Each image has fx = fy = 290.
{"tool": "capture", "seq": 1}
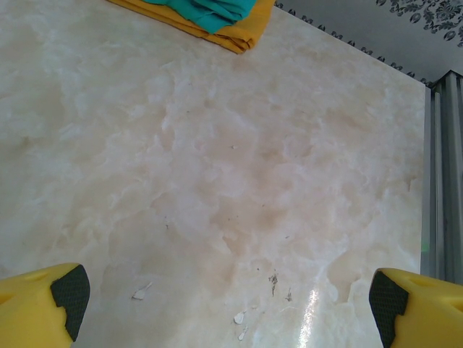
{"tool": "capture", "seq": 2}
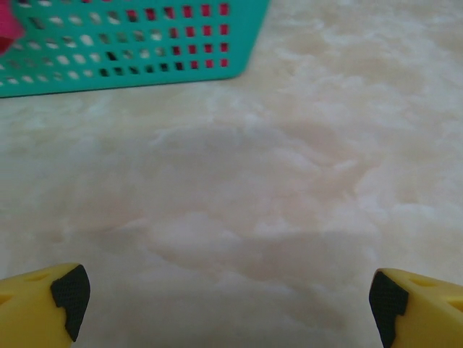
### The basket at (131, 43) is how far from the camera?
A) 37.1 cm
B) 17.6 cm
B

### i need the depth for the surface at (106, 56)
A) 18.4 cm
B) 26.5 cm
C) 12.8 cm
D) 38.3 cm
A

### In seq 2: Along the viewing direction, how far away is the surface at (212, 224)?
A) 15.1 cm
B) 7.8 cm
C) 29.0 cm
A

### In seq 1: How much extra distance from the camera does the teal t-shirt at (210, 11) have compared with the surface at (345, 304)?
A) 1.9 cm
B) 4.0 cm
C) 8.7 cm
C

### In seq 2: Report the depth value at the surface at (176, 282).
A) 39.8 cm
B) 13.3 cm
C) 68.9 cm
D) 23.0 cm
B

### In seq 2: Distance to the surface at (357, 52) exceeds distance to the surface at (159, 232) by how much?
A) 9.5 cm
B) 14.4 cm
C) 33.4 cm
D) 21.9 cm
A

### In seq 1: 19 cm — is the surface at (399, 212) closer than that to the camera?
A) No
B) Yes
A

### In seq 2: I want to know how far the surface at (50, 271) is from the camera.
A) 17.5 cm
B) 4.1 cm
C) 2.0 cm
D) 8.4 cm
D

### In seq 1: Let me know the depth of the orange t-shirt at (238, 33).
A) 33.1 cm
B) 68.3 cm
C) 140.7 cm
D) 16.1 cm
A

